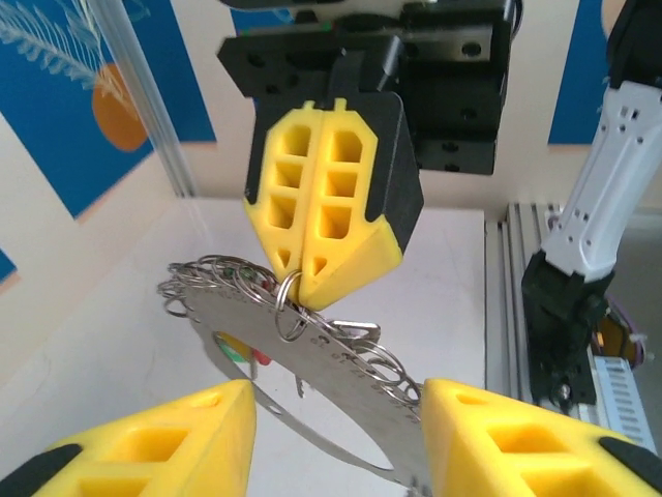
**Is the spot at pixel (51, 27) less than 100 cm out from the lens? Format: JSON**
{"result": true}

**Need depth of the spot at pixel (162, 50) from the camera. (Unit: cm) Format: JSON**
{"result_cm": 77.3}

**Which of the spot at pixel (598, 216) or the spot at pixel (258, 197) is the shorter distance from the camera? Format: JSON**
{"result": "spot at pixel (258, 197)"}

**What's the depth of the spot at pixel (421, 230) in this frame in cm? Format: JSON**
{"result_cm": 76.1}

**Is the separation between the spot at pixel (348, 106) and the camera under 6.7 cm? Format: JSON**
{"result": false}

